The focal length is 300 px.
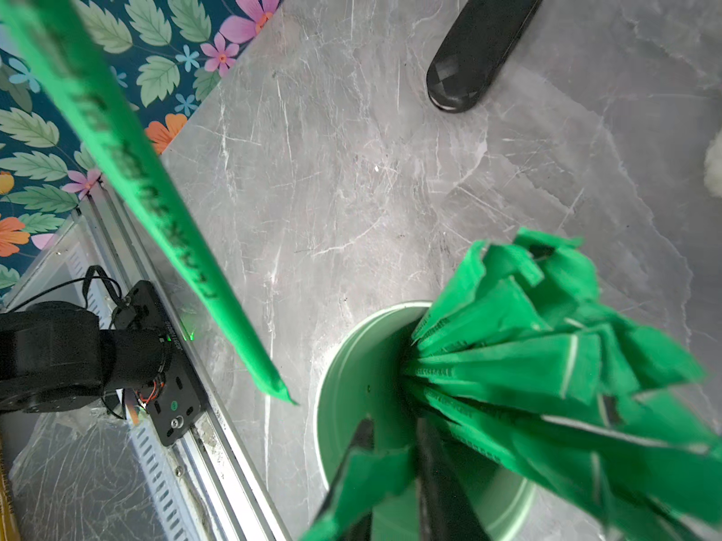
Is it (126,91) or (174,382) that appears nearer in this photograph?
(174,382)

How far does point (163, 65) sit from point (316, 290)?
0.43m

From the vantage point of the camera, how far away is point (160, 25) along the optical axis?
453 mm

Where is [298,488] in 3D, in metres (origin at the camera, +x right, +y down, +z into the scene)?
(-0.061, 0.206, 0.318)

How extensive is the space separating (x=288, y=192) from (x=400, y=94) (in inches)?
6.80

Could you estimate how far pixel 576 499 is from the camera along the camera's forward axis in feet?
0.23

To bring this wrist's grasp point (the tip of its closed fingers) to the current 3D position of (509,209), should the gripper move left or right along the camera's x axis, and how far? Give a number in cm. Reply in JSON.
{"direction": "right", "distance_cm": 13.4}

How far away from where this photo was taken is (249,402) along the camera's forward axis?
14.13 inches

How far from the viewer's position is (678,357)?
61 millimetres

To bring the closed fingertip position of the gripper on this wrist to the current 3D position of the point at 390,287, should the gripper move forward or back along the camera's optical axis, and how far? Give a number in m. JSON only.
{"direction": "forward", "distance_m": 0.217}

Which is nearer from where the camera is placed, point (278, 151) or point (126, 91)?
point (278, 151)

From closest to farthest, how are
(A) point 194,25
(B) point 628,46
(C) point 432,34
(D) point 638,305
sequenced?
1. (D) point 638,305
2. (B) point 628,46
3. (C) point 432,34
4. (A) point 194,25

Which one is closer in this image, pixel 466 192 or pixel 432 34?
pixel 466 192

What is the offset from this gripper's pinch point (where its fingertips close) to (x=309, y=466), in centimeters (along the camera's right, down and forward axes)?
(-5.9, 13.7, 22.1)

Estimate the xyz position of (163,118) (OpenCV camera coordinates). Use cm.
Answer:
(-33.2, -24.1, 53.8)

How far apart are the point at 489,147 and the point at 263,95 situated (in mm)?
319

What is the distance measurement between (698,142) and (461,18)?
0.23m

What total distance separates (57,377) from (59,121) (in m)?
0.37

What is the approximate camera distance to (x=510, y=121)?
290 millimetres

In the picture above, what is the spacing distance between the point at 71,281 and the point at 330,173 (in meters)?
0.45

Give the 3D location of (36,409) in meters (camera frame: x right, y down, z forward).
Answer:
(-0.282, 0.113, 0.294)

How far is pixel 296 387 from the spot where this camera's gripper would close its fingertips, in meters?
0.26

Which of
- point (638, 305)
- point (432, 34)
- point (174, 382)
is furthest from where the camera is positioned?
point (174, 382)

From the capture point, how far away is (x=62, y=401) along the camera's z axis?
0.30 m

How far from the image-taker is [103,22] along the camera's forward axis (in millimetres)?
422

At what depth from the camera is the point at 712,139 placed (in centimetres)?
22.3

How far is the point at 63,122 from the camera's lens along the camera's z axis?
1.542 ft
